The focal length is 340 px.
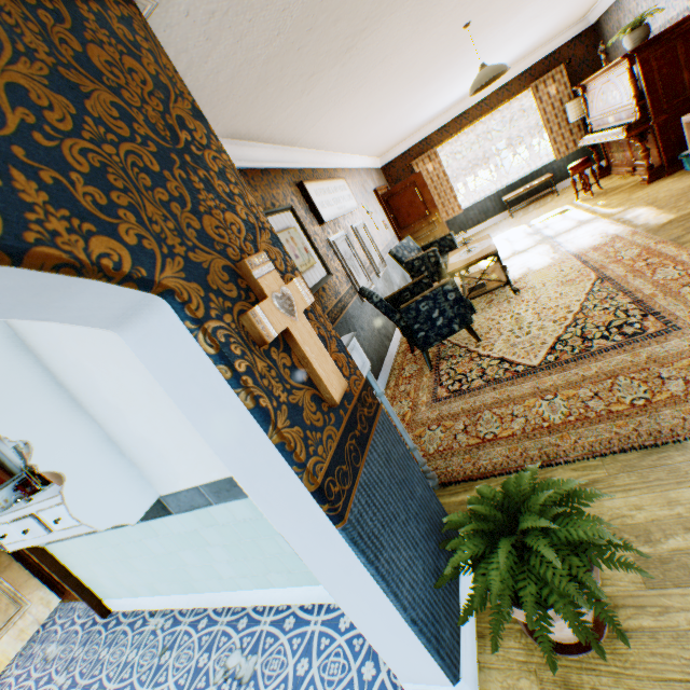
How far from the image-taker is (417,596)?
1379mm

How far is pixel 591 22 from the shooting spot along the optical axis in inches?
300

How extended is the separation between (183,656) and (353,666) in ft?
4.80

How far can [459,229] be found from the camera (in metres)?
10.3

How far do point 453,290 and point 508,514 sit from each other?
2.70m

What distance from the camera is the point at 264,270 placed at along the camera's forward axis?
4.09ft

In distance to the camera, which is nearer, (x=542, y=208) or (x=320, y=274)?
(x=320, y=274)

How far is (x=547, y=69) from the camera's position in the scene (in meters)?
8.22

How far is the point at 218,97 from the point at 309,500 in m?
2.83

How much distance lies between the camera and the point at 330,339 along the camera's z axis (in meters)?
1.55

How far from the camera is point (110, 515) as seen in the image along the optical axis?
6.41 feet

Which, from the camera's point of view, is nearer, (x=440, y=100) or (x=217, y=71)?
(x=217, y=71)

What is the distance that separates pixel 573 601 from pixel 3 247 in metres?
1.84

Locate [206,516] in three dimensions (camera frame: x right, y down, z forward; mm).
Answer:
(-883, 1096, 2199)

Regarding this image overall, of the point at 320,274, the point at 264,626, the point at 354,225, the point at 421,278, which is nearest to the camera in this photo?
the point at 264,626

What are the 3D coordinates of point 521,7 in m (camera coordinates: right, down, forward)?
(2.31, -4.43, 4.52)

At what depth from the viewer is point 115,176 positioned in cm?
90

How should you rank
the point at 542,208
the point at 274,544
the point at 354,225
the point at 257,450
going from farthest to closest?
the point at 542,208, the point at 354,225, the point at 274,544, the point at 257,450

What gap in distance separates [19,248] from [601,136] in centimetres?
904

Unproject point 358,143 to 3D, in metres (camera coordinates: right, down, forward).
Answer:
(0.26, -3.85, 6.61)

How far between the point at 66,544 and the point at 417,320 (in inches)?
155

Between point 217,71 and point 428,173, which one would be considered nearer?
point 217,71

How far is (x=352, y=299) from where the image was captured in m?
4.69
